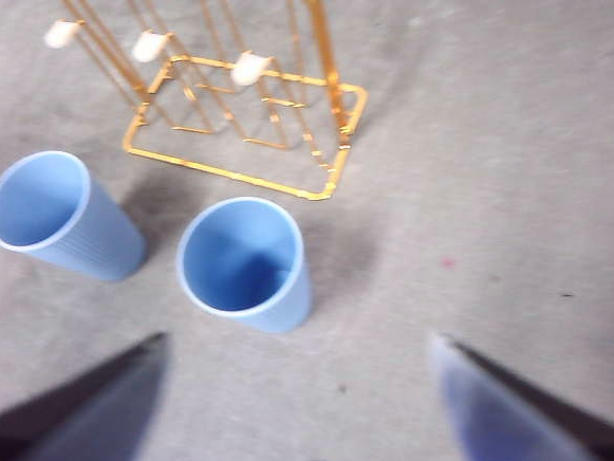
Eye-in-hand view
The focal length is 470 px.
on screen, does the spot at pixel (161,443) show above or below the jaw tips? below
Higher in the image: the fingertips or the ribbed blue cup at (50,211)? the ribbed blue cup at (50,211)
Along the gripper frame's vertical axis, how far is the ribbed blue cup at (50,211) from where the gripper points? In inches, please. down by 1.7 in
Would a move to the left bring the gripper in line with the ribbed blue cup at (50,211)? yes
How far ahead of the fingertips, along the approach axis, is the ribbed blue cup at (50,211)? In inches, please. 11.4 in
